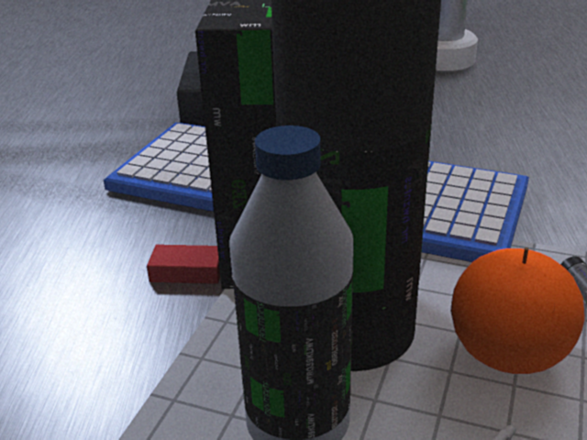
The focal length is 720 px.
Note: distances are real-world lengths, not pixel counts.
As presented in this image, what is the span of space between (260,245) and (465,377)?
0.188 m

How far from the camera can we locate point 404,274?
0.432 m

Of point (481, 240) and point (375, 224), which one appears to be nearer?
point (375, 224)

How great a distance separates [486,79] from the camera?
0.870 m

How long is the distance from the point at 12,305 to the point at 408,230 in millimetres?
298

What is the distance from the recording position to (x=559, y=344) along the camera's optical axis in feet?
1.365

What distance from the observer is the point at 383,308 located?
0.436m

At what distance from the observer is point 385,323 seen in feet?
1.455

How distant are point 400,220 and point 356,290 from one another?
5.0cm

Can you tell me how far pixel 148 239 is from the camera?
0.596 meters

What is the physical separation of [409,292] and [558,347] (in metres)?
0.090

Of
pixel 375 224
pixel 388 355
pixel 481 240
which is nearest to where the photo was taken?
pixel 375 224

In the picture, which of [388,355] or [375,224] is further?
[388,355]

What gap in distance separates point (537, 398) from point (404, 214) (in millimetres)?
141

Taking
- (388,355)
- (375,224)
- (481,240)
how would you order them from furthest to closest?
(481,240) → (388,355) → (375,224)

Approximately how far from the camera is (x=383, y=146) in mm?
377

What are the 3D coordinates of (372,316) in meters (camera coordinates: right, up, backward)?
(0.048, -0.058, -0.437)

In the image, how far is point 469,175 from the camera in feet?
2.083

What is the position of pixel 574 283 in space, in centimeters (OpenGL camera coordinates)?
(16.6, -3.8, -43.1)

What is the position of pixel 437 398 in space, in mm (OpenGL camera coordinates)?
(87, -108, -438)

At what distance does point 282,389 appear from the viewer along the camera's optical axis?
0.375 m
